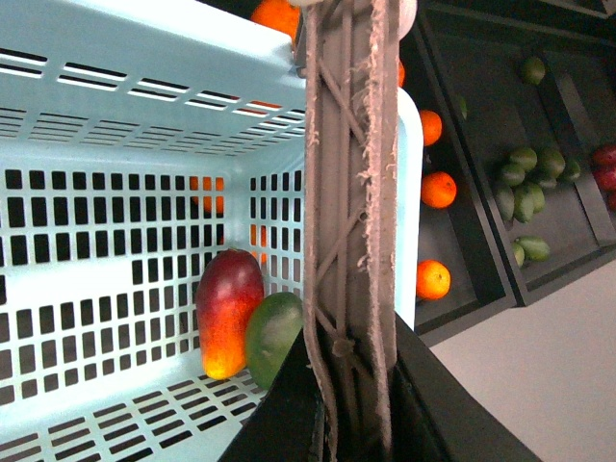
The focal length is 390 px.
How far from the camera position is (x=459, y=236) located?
0.770m

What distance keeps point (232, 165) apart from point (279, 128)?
12.2 cm

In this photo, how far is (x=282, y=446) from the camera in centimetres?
5.7

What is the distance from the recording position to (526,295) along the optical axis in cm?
75.5

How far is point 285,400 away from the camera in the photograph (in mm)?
64

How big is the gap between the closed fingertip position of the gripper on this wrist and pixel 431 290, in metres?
0.584

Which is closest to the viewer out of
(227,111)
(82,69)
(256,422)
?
(256,422)

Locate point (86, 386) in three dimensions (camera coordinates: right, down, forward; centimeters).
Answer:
(-18.2, 12.3, 31.2)

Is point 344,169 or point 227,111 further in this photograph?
point 227,111

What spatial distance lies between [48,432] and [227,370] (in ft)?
0.441

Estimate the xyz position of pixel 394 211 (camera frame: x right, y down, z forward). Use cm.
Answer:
(1.6, -0.5, 6.9)

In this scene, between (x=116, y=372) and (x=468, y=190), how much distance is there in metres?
0.656

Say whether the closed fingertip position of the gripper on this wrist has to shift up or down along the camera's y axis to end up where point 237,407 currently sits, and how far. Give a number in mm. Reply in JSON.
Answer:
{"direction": "down", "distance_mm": 115}

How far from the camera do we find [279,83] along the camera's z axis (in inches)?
7.09

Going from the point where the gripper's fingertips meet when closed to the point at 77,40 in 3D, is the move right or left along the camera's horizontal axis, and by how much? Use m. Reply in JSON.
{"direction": "left", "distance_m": 0.093}

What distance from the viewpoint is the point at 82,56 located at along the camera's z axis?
0.479 ft

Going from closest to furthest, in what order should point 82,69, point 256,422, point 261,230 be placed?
point 256,422 → point 82,69 → point 261,230

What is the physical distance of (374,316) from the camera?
2.61 inches

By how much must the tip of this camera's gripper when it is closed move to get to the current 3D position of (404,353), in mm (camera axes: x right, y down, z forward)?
(9, 4, -28)

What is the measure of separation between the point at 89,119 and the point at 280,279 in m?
0.189

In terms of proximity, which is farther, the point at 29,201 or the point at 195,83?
the point at 29,201

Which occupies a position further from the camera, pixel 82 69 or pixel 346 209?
pixel 82 69

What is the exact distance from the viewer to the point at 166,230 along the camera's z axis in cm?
34.5

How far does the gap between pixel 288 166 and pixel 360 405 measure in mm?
262

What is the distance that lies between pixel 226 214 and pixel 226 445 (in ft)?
0.655

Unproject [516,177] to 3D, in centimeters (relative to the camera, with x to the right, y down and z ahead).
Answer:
(47.4, -13.3, 86.6)

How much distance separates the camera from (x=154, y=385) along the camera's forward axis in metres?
0.337
